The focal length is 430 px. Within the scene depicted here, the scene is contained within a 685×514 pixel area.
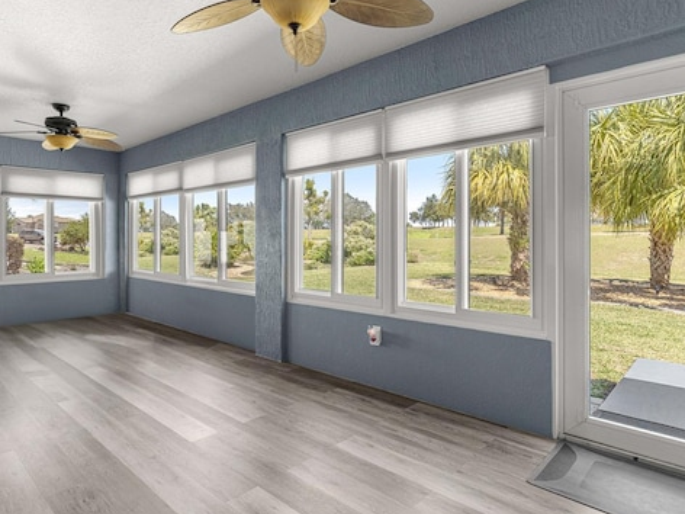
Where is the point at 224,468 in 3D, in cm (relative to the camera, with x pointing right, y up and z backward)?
(-65, -114, -237)

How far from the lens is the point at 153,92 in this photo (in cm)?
423

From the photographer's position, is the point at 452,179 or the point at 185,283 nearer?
the point at 452,179

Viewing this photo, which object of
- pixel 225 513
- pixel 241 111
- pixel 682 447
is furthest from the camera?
pixel 241 111

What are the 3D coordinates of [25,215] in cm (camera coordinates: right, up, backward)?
(-468, 62, -619)

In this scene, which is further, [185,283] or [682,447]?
[185,283]

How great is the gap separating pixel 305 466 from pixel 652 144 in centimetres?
264

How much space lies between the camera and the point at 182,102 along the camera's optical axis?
4582 mm

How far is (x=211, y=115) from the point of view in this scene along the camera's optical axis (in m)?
5.13

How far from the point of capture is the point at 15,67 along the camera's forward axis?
349 centimetres

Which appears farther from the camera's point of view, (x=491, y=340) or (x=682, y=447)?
(x=491, y=340)

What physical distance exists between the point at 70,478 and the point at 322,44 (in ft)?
8.60

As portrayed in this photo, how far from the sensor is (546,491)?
2.21 meters

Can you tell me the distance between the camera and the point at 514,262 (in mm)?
3047

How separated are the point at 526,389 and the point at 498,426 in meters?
0.31

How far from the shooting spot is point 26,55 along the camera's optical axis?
3275 mm

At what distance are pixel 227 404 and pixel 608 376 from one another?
2547 mm

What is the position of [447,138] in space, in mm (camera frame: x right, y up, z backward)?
(754, 861, -3142)

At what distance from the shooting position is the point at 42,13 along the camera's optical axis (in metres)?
2.66

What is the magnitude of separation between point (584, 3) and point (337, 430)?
9.74 feet

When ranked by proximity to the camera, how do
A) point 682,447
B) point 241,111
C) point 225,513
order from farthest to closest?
point 241,111, point 682,447, point 225,513

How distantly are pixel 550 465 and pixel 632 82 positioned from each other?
2171 millimetres

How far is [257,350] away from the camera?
15.3ft
